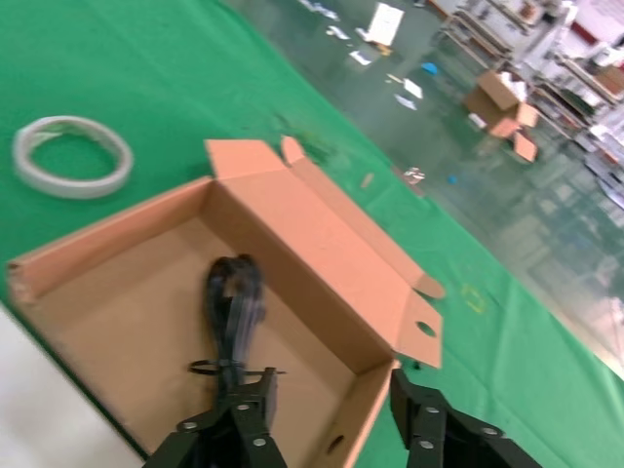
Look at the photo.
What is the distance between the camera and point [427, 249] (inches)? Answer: About 22.8 inches
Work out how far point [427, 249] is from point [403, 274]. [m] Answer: About 0.096 metres
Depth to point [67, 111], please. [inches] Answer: About 15.2 inches
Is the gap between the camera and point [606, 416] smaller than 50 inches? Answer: Yes
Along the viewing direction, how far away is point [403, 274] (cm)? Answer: About 50.5 centimetres
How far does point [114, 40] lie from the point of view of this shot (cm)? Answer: About 49.5 centimetres
